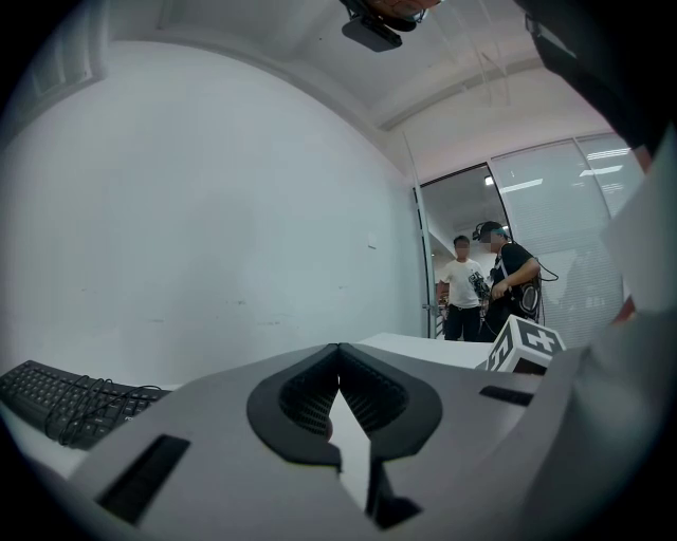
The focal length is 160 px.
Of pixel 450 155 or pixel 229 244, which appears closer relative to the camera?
pixel 229 244

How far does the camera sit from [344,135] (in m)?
1.041

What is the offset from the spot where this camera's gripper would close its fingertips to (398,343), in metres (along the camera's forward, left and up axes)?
(0.512, -0.244, -0.271)

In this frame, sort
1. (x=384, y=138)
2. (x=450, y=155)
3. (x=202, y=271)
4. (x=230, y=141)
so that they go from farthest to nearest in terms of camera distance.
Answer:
(x=384, y=138) → (x=450, y=155) → (x=230, y=141) → (x=202, y=271)

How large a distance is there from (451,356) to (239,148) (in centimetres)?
114.6

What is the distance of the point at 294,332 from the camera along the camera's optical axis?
25.22 inches

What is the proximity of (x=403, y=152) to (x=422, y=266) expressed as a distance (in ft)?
6.382

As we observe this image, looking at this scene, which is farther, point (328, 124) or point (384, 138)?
point (384, 138)

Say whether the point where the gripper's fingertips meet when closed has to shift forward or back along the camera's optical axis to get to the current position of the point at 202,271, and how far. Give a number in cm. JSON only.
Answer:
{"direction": "forward", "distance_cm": 32.7}

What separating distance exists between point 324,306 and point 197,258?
565mm

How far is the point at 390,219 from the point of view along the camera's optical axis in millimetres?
1336

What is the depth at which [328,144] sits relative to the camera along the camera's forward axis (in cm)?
90.5

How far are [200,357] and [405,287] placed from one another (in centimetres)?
147.1

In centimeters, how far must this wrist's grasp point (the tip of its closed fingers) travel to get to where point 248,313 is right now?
55.0

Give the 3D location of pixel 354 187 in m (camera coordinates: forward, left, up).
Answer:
(1.034, -0.109, 0.562)

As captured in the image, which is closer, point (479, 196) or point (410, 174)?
point (410, 174)

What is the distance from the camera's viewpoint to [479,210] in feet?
8.976

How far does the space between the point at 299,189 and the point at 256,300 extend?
0.553 metres

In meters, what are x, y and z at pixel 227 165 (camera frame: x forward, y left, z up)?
(0.499, 0.447, 0.415)

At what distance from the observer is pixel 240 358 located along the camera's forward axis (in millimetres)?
478

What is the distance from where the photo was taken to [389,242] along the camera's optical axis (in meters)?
1.268

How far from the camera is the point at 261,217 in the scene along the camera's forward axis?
1.954 feet

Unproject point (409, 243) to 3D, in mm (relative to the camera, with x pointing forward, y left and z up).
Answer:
(1570, -735, 258)

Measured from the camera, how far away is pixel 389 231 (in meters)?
1.294

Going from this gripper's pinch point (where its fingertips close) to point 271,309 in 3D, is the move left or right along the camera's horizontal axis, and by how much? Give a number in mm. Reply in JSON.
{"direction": "left", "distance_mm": 274}

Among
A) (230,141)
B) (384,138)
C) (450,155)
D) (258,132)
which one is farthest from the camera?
(384,138)

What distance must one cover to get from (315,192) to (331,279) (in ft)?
1.535
